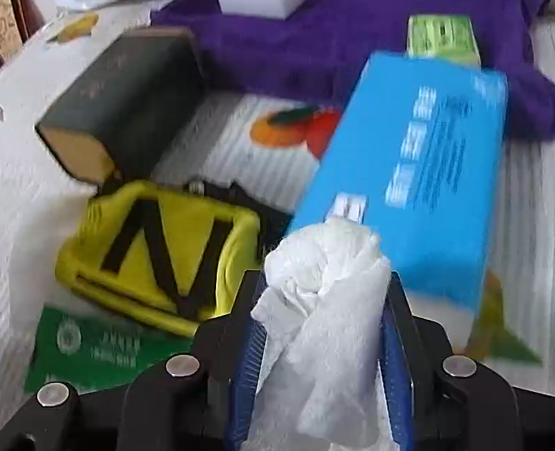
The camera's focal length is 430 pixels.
From where the picture was taken, the spot at x=238, y=12 is about 406 mm away.
The nearer to the camera, of the spot at x=498, y=404 and the spot at x=252, y=219, is the spot at x=498, y=404.
Relative to the spot at x=434, y=76, the spot at x=270, y=122 is further back by 91 mm.
From the spot at x=270, y=122 to the spot at x=265, y=402 it is 242 mm.
